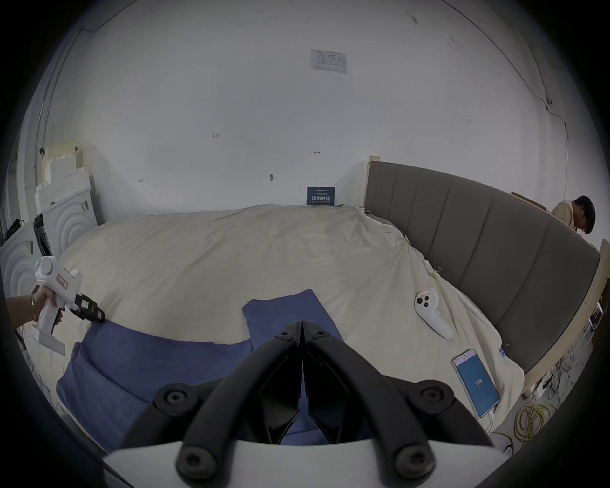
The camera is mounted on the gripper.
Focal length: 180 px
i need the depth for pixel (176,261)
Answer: Somewhere near 49.4 centimetres.
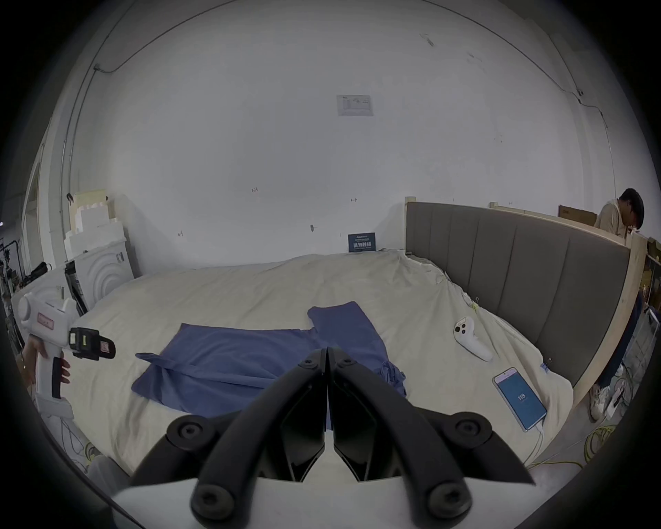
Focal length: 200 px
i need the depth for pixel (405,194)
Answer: Somewhere near 116.5 centimetres.
